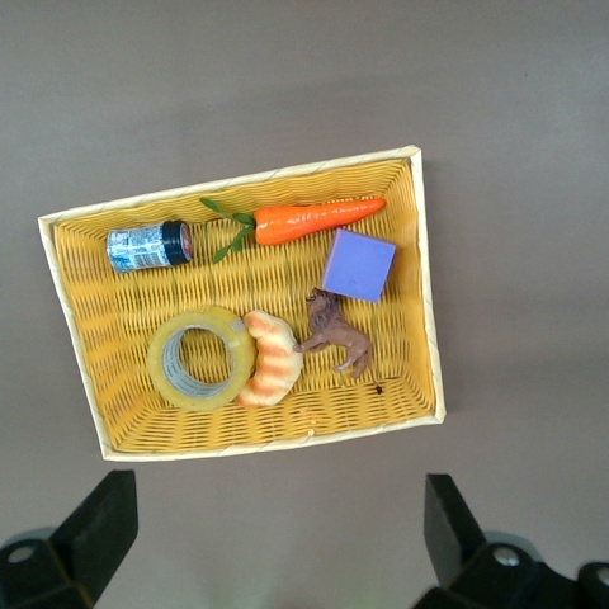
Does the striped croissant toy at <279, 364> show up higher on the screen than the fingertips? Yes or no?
Yes.

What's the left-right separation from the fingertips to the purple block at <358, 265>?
Right by 55 millimeters.

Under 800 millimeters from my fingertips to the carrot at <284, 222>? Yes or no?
Yes.

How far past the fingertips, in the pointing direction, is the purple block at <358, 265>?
345 millimeters.

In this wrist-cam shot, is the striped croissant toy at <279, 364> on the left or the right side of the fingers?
Left.

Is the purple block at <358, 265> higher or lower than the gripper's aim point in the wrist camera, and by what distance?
Up by 62 millimeters.

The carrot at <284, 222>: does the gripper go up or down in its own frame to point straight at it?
Up.

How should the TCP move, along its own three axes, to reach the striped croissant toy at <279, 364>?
Left by 28 millimeters, down by 50 millimeters, forward by 382 millimeters.

